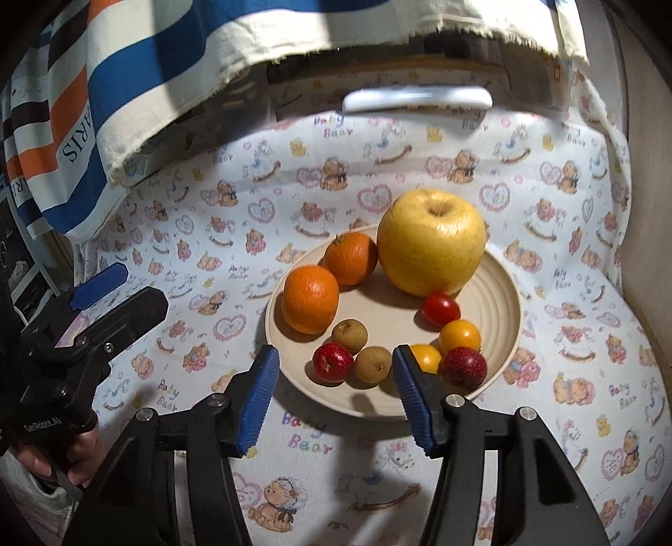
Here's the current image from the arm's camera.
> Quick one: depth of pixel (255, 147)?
It's 233 mm away.
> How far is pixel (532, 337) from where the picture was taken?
Depth: 154 mm.
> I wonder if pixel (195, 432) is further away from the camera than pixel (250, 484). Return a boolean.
false
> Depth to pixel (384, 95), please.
Roughly 182 mm.
